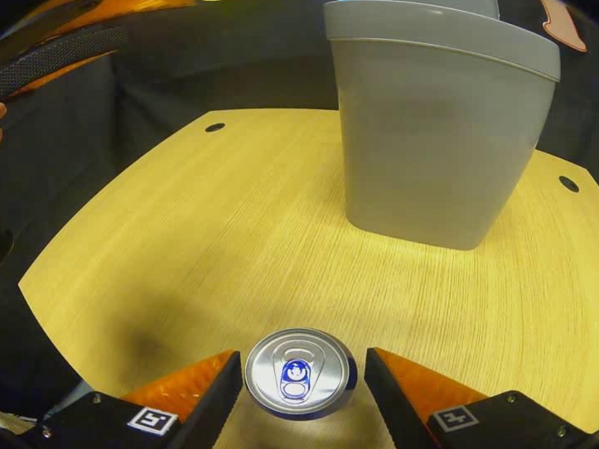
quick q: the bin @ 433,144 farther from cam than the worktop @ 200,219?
no
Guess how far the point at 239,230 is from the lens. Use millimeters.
around 323 mm
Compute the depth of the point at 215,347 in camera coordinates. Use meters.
around 0.216 m
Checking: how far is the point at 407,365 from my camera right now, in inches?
around 4.4 in
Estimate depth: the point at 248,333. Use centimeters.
around 22.5 cm
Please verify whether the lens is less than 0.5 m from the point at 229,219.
yes
